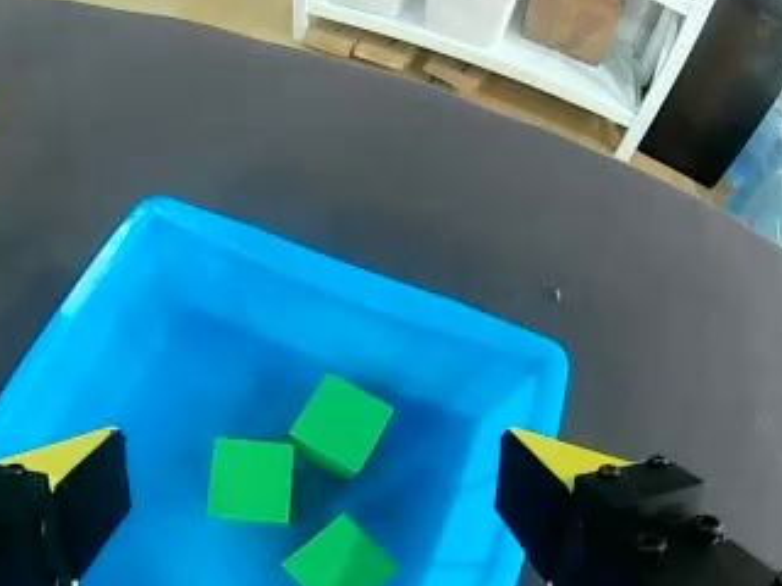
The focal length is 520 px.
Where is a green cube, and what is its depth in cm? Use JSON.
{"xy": [340, 426], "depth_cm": 18.3}
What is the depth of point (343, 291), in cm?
17.6
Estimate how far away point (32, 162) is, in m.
0.299
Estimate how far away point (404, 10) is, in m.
1.425
